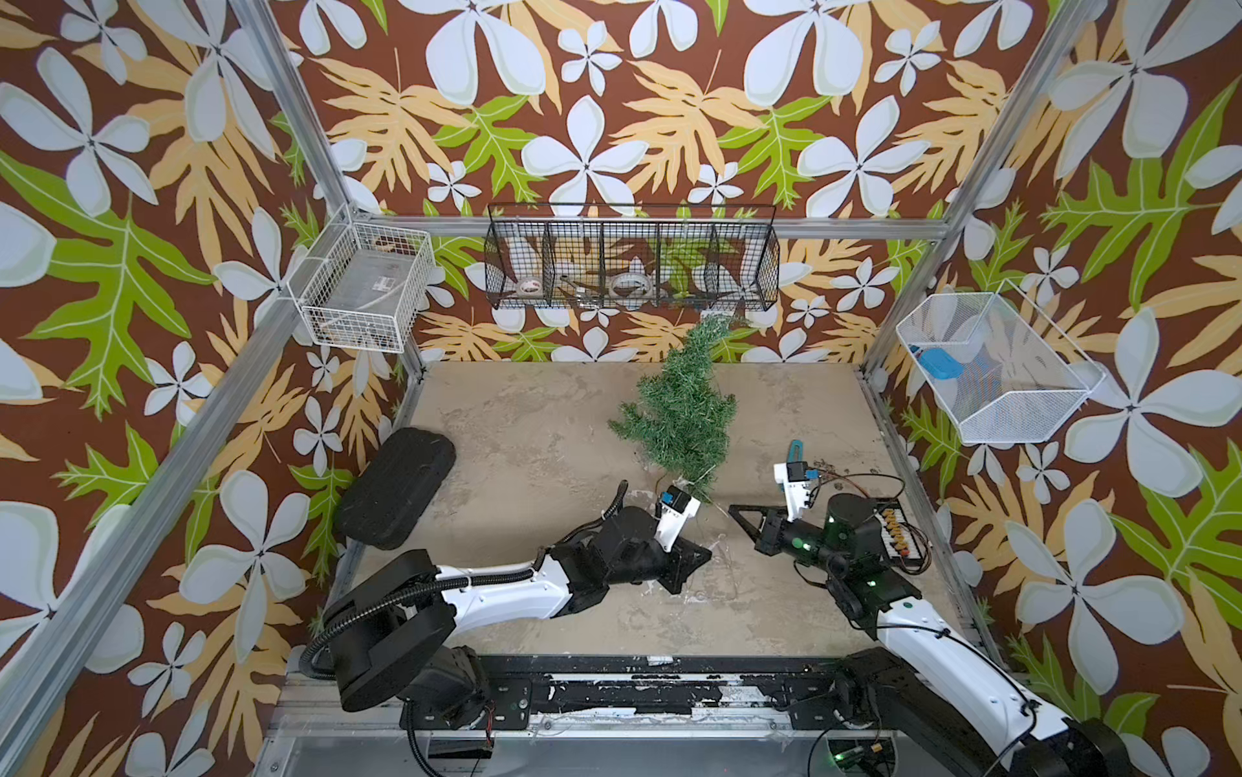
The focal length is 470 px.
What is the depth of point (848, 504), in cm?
64.8
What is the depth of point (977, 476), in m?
0.897
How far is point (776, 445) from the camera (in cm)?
108.6
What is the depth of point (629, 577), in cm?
67.5
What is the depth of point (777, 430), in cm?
111.3
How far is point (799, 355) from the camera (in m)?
1.253
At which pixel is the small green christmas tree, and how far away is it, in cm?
(680, 417), 79.0 cm
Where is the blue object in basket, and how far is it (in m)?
(942, 364), 0.874 m
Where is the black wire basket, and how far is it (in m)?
(618, 256), 0.986 m
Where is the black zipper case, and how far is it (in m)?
(401, 474), 0.956 m
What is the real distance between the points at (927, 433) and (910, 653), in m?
0.652
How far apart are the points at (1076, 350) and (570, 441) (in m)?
0.890
